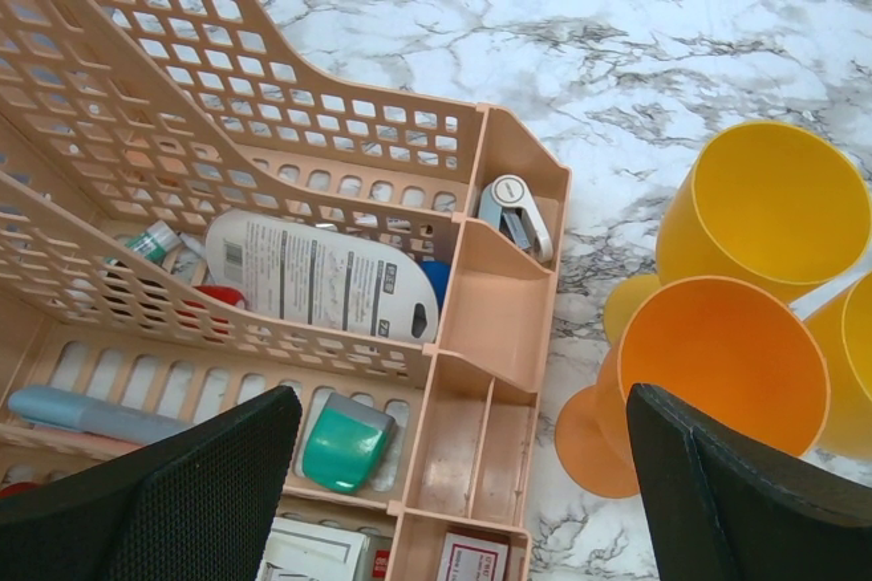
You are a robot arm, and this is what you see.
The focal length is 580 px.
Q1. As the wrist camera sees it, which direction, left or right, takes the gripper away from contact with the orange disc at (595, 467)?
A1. left

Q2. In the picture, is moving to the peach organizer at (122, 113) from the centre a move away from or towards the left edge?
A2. towards

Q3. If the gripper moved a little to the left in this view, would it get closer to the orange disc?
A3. no

